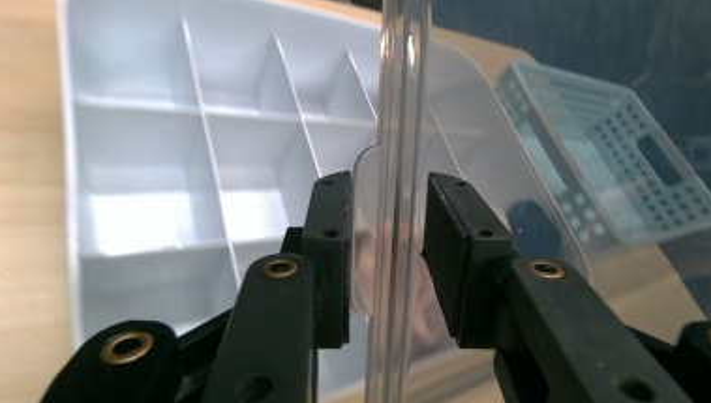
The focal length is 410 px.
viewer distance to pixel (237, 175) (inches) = 11.0
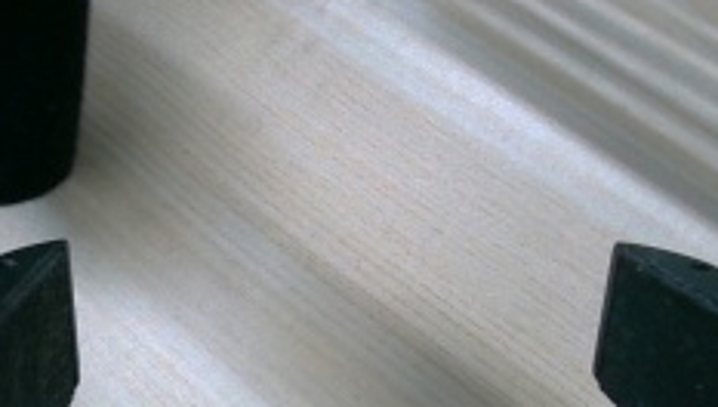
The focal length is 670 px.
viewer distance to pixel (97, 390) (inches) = 5.8
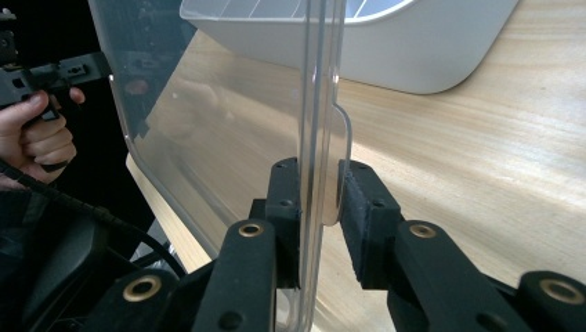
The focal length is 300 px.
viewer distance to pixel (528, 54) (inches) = 6.5
